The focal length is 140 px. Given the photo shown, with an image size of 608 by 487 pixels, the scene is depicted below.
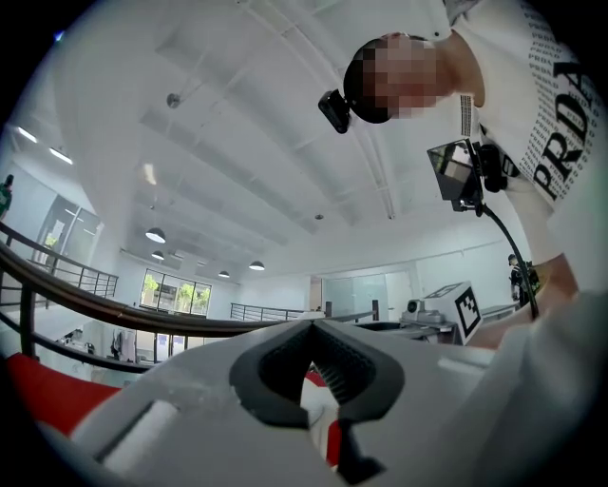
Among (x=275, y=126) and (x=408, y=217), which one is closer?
(x=275, y=126)

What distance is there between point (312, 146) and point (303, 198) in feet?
5.184

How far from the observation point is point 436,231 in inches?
123.31

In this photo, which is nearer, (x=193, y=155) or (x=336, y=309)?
(x=193, y=155)

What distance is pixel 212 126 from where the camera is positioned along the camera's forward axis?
193.2cm

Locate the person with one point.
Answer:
(542, 123)

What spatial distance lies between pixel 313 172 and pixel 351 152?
0.896 meters

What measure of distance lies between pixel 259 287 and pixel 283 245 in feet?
8.103

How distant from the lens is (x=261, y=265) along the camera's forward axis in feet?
15.678

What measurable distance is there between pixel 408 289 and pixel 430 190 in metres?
3.615

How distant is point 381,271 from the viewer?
5086 mm

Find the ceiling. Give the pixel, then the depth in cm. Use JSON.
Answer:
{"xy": [238, 142], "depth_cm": 232.4}

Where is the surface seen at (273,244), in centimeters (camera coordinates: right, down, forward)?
(-146.3, -1.8, 622.3)

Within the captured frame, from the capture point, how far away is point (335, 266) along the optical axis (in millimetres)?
4590

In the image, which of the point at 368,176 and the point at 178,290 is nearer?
the point at 368,176

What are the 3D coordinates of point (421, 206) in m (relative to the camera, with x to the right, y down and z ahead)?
(3.270, -1.095, 3.333)

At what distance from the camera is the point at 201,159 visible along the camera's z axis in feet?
7.930

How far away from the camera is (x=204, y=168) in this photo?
2.805 metres

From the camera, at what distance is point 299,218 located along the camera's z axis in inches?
181.29
